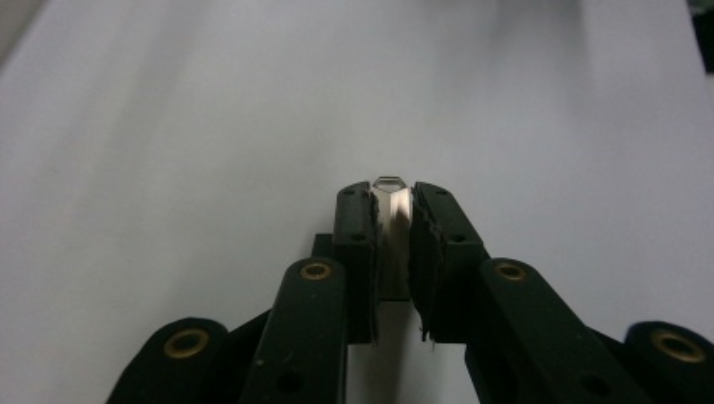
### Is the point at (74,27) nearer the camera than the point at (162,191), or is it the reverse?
The point at (162,191) is closer.

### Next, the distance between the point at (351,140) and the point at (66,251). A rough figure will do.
Close to 0.10 meters.

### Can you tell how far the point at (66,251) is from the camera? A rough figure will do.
I'd say 0.11 meters.

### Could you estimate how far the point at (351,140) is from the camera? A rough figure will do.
Around 0.13 meters.

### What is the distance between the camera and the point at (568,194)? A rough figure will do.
Estimated at 0.13 meters.

